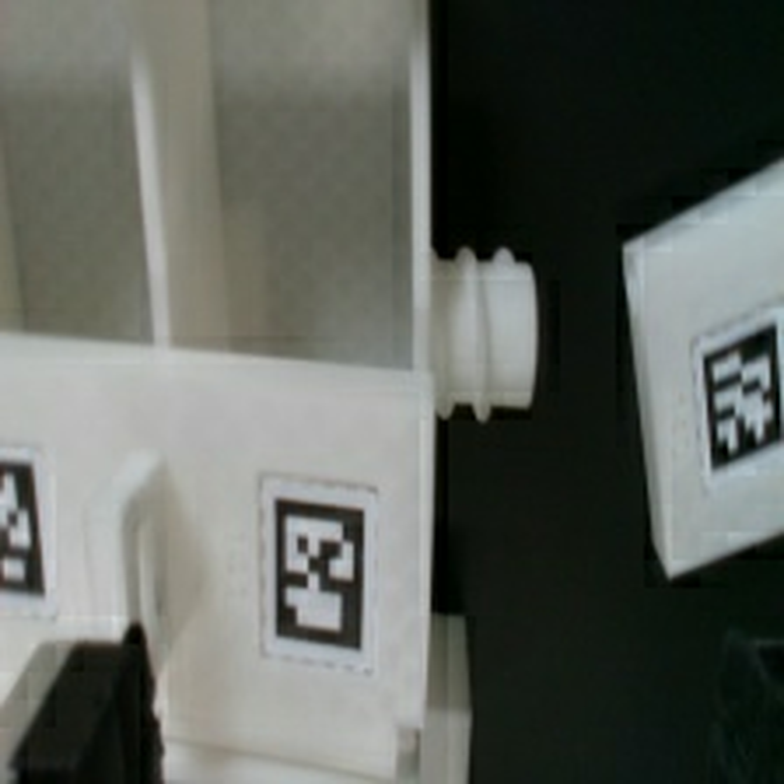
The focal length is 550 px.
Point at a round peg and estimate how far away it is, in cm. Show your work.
Pixel: (491, 327)
Edge pixels: (432, 334), (537, 334)
Apparent size = 537 - 432 = 105 px
True size ≈ 2.5 cm
Depth = focal length × true size / apparent size = 550 × 2.5 / 105 = 13.1 cm
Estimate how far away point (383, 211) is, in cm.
16.4
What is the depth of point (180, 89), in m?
0.137
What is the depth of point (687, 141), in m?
0.157
